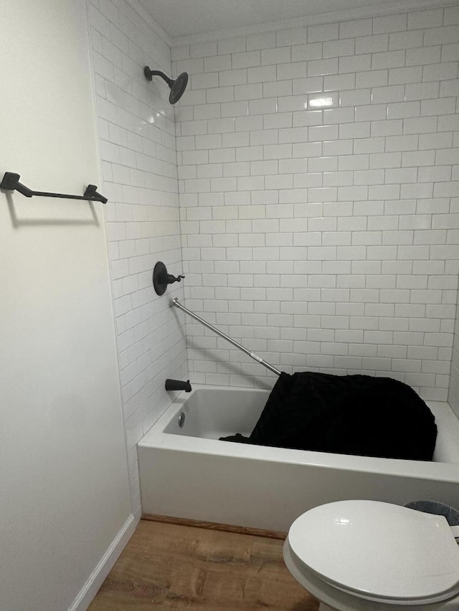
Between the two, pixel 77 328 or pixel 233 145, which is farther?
pixel 233 145

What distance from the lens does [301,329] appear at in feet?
7.92

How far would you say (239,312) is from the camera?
2.49 m

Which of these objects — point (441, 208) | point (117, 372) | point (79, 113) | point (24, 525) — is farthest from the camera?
point (441, 208)

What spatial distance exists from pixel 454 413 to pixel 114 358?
6.09 feet

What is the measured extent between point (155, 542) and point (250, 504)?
0.51m

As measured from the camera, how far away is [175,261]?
2.39 metres

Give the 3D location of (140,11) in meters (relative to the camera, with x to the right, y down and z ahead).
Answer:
(-0.43, -1.44, 1.88)

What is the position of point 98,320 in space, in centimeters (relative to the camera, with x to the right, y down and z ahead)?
(-54, 6, 159)

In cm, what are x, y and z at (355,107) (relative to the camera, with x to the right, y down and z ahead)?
(69, -108, 210)

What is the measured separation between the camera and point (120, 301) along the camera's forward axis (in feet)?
5.76

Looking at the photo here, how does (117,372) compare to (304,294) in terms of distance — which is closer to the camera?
(117,372)

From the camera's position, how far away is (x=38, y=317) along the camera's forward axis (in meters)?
1.26

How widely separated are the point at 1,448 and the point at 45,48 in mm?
1275

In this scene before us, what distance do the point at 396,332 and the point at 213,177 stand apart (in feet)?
4.74

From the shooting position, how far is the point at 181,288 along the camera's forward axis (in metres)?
2.49

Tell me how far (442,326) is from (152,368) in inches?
65.3

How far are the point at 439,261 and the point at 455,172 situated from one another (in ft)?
1.55

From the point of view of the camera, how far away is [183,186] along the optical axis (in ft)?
7.95

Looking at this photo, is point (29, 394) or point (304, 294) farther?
point (304, 294)

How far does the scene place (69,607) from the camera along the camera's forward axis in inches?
57.3

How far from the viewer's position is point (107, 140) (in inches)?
64.2

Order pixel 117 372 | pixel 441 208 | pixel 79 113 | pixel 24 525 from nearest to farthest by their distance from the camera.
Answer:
pixel 24 525 < pixel 79 113 < pixel 117 372 < pixel 441 208
